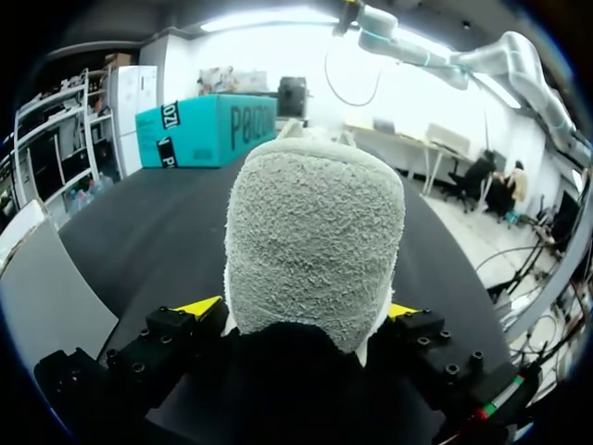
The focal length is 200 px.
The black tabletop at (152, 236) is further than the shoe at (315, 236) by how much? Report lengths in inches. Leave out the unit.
4.8

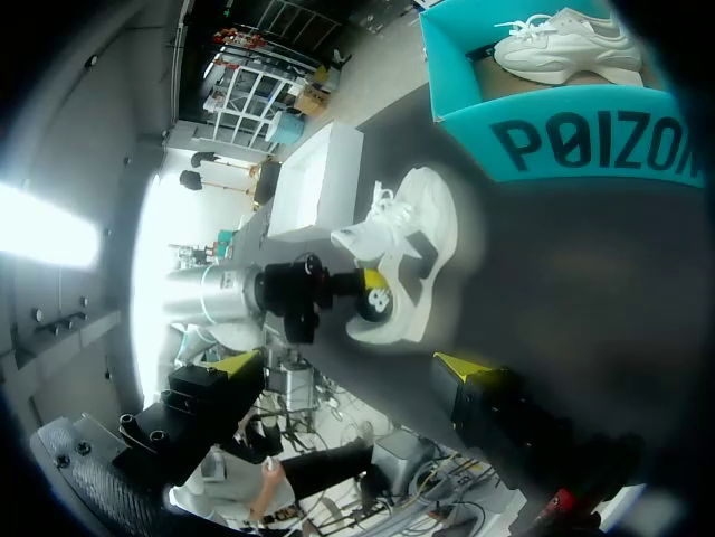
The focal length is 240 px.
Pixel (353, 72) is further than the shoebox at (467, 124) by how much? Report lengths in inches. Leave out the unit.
80.8

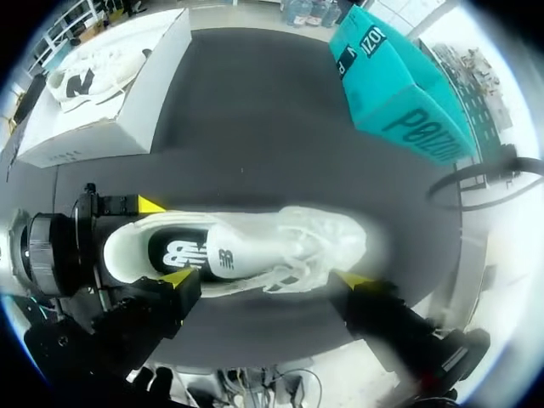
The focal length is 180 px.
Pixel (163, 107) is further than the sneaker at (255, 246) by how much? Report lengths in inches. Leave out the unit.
2.7

